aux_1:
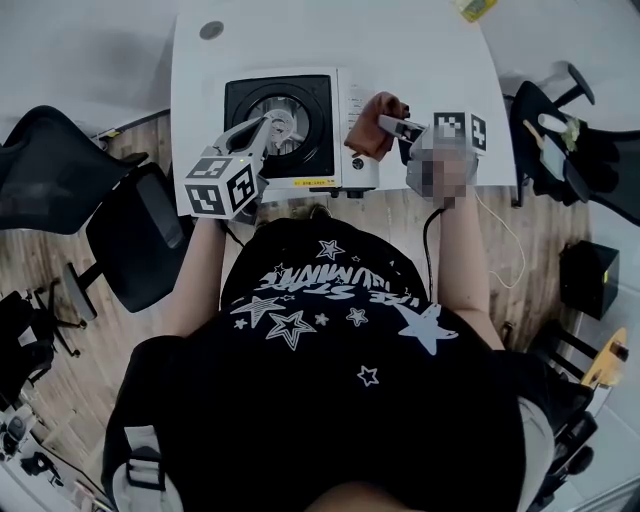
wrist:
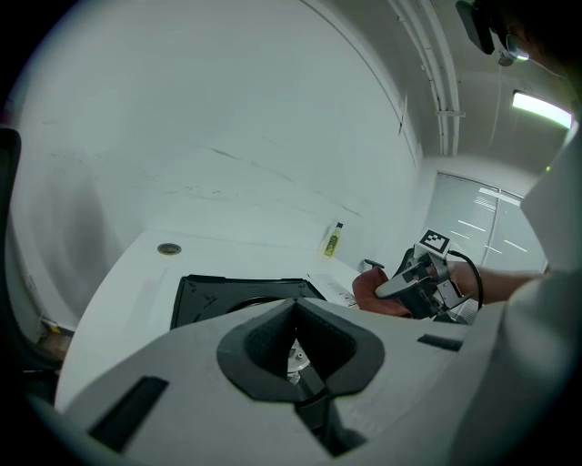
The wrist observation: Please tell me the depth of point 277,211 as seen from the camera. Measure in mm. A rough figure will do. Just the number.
600
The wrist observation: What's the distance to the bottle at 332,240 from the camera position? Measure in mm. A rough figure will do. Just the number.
796
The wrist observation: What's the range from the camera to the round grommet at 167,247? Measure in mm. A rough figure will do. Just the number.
319
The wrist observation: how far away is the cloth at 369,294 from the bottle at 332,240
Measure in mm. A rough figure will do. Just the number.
575
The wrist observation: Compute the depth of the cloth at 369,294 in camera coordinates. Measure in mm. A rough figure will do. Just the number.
232
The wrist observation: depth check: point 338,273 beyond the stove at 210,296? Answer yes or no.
yes
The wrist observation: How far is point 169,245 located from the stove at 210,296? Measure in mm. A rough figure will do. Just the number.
322
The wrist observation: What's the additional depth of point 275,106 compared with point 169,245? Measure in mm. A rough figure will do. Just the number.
90
